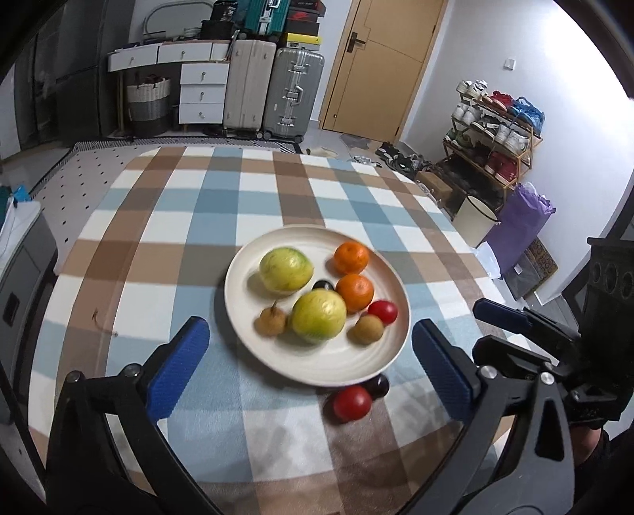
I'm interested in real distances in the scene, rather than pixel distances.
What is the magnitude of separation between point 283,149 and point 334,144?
0.81 m

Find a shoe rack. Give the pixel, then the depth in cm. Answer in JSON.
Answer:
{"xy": [495, 131], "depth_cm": 126.5}

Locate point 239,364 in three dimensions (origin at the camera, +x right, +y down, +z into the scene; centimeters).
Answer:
(-7.5, 12.2, 23.0)

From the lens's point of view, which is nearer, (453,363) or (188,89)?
(453,363)

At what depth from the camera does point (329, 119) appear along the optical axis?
9.178ft

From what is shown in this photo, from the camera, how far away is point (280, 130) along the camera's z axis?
1969 millimetres

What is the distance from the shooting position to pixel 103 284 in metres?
0.23

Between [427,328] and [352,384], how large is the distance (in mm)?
146

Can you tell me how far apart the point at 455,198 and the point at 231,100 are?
205.3cm

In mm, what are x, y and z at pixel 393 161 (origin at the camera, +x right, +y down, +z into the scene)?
(824, -863, 2213)

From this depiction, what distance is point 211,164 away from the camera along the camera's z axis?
0.51 meters

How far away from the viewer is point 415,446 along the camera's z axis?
19.0cm

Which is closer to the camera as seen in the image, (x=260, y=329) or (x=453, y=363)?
(x=453, y=363)

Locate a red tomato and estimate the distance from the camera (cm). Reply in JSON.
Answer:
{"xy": [383, 311], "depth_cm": 28.5}

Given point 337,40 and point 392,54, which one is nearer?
point 337,40

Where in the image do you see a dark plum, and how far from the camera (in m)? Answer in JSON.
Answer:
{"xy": [379, 386], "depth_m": 0.219}

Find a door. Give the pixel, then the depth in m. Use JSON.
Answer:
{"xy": [380, 63], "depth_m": 2.304}

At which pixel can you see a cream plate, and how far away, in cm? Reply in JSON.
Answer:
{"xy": [341, 367], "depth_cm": 24.8}

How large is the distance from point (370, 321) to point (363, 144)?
9.325ft

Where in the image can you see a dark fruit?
(322, 285)

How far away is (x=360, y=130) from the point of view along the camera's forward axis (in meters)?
2.97

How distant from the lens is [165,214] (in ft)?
1.18

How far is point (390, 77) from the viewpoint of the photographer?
2.46 m
